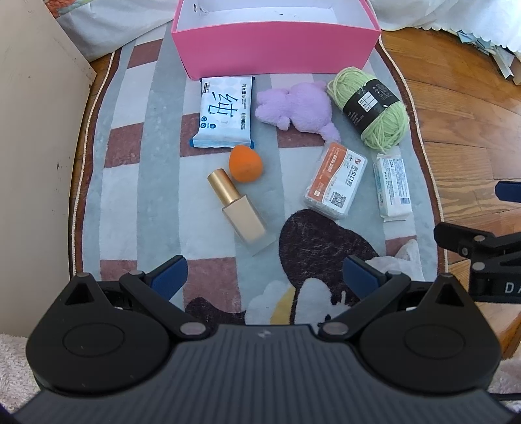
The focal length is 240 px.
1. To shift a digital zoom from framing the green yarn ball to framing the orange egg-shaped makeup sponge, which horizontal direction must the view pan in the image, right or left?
left
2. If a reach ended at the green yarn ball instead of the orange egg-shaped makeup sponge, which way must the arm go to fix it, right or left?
left
